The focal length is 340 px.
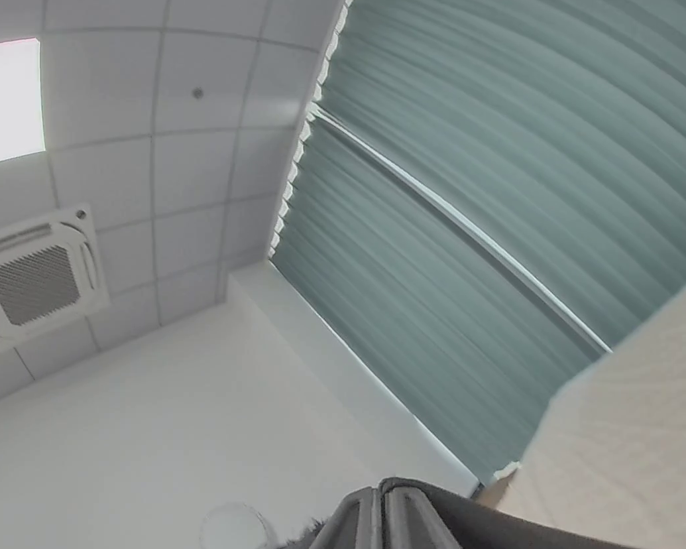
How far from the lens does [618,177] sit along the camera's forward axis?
52.53 inches

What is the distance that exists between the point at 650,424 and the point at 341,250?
7.815ft

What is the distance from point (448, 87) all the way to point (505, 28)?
459 millimetres

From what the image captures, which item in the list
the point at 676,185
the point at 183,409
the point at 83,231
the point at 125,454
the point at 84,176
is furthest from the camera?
the point at 183,409

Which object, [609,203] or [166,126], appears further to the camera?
[166,126]

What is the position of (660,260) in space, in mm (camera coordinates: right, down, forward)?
(1535, -112, 1271)

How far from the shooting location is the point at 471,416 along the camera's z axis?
2.320 metres

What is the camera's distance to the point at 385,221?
7.904 feet

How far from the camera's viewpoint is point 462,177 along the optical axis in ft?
6.303

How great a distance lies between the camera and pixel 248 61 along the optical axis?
1994 millimetres

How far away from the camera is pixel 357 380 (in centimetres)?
283.1

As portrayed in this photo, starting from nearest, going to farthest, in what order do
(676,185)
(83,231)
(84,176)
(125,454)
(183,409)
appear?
1. (676,185)
2. (84,176)
3. (83,231)
4. (125,454)
5. (183,409)

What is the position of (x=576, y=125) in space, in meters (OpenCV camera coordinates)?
(1.126, -0.762, 1.408)

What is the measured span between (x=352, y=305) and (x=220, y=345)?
1.288m

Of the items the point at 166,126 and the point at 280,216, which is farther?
the point at 280,216

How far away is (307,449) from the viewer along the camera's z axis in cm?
255.0

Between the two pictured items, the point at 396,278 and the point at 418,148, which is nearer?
the point at 418,148

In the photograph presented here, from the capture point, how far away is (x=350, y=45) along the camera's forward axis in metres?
2.180

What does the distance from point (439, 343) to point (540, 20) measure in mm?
2077

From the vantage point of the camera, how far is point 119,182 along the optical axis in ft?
6.366

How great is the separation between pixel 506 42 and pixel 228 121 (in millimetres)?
1762

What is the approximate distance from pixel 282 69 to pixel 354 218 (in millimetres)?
1187

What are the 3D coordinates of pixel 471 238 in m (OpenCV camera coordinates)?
(0.770, -0.227, 1.988)
